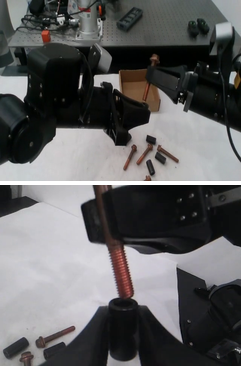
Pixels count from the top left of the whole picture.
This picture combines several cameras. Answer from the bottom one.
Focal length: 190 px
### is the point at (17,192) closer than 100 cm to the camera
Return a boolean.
true

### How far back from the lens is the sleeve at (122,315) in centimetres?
9.9 cm

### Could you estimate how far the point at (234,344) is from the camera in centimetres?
36.8 cm

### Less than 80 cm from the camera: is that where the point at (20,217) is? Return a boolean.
true

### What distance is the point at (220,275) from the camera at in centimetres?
63.6 cm

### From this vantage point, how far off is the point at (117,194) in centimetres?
10.2 cm

